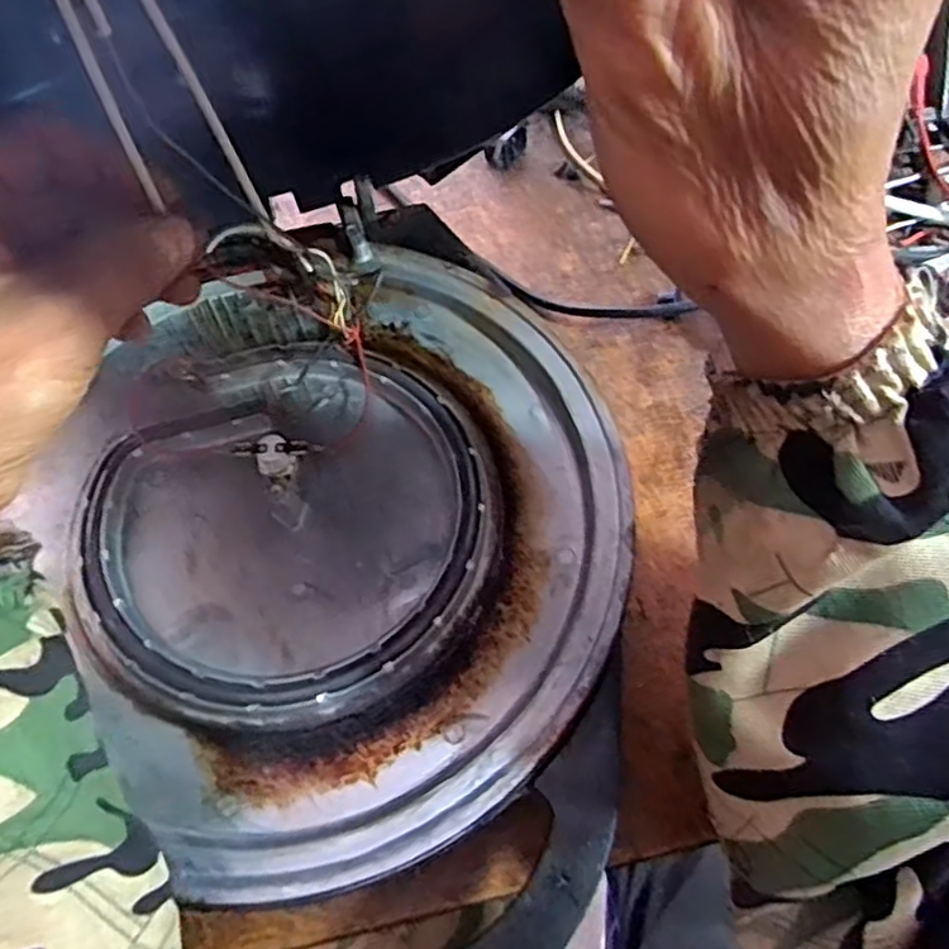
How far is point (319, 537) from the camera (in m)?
0.33
